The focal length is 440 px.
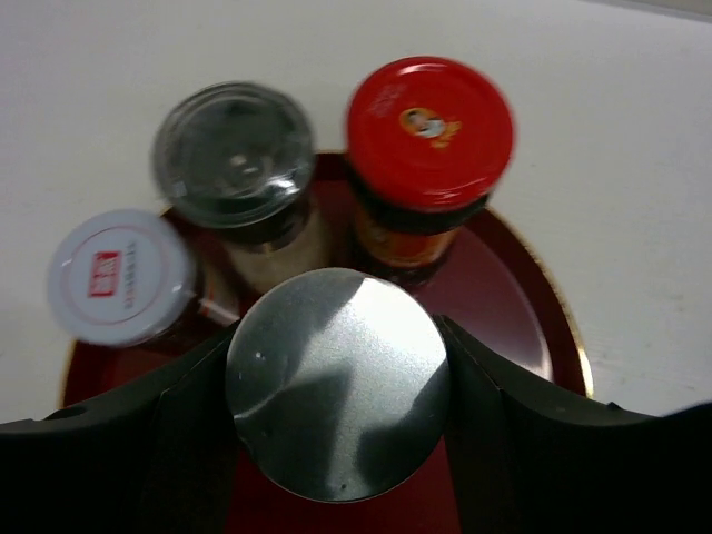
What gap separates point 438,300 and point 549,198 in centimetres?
11.2

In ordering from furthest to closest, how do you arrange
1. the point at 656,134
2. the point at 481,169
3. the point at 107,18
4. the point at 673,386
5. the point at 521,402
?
the point at 107,18
the point at 656,134
the point at 673,386
the point at 481,169
the point at 521,402

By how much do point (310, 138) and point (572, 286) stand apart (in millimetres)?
213

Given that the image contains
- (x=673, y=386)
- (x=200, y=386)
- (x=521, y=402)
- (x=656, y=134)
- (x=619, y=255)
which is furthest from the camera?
(x=656, y=134)

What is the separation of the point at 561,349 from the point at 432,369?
188mm

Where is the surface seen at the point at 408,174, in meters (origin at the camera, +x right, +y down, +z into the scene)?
(0.019, -0.035, 0.160)

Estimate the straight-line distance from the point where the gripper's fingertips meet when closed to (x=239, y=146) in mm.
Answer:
79

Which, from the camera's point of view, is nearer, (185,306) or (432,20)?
(185,306)

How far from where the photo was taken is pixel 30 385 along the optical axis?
0.271m

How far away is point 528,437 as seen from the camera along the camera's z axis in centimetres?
6.6

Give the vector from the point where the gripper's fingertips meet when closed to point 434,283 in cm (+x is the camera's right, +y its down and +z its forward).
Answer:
(5.5, -1.1, 14.0)

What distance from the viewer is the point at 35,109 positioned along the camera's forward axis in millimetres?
326

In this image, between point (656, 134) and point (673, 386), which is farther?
point (656, 134)

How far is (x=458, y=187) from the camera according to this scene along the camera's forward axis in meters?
0.158

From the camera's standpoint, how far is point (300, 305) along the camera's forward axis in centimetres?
11.3

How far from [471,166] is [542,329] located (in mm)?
158

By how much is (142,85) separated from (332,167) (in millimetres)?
169

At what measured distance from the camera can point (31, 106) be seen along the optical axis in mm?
327

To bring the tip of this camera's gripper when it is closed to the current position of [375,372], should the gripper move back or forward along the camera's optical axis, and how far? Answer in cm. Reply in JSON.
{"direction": "back", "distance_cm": 4.1}

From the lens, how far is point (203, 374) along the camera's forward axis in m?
0.099

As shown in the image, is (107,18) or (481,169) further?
(107,18)

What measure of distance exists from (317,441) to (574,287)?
24.5cm

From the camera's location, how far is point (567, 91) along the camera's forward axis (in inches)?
13.22

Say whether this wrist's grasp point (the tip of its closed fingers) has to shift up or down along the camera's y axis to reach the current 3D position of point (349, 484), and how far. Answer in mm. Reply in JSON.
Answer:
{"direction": "down", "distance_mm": 32}

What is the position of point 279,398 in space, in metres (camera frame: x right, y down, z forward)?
(-0.019, 0.031, 0.106)

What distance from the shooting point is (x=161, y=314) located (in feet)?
0.605

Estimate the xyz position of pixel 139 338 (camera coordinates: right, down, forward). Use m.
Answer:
(-0.092, 0.029, 0.184)
